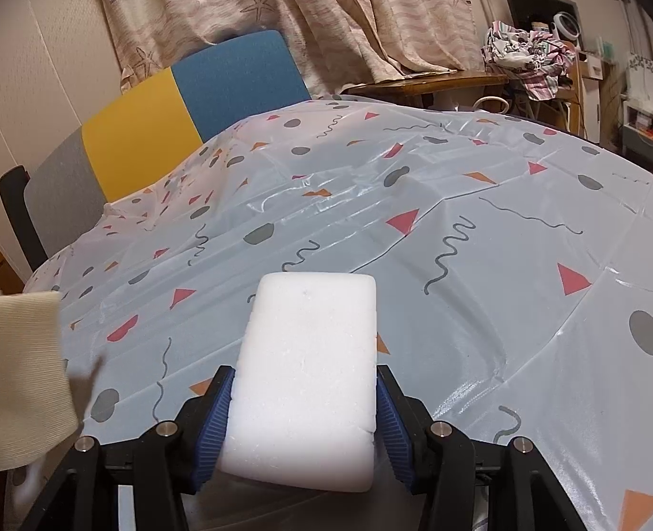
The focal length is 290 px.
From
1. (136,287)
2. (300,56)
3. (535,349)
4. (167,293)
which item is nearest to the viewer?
(535,349)

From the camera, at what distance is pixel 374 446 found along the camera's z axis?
87 millimetres

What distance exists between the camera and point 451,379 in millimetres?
111

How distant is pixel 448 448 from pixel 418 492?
1.5 cm

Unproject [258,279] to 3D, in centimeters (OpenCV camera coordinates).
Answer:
(-4.9, 1.0, 20.9)

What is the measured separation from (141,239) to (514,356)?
456 millimetres

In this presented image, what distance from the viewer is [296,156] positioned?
39.4 cm

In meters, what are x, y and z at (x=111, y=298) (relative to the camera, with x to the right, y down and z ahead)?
(-0.233, 0.030, 0.255)

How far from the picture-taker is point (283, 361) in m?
0.108

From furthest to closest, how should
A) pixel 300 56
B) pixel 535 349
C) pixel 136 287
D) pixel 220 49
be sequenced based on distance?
pixel 300 56
pixel 220 49
pixel 136 287
pixel 535 349

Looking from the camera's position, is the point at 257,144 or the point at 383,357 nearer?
the point at 383,357

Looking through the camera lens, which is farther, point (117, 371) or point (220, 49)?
point (220, 49)

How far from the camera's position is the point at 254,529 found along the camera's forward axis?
0.253 ft

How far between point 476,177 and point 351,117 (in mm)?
287

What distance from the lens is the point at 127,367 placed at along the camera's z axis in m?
0.170

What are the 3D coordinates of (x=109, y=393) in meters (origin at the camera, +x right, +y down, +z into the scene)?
(-0.154, 0.088, 0.151)

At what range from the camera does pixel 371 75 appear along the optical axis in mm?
863

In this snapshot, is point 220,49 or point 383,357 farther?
point 220,49

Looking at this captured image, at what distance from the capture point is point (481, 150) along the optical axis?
285 mm

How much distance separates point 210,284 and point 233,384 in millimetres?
135

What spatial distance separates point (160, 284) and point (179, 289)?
3.2 cm

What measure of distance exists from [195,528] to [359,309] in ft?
0.409

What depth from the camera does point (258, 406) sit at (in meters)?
0.095
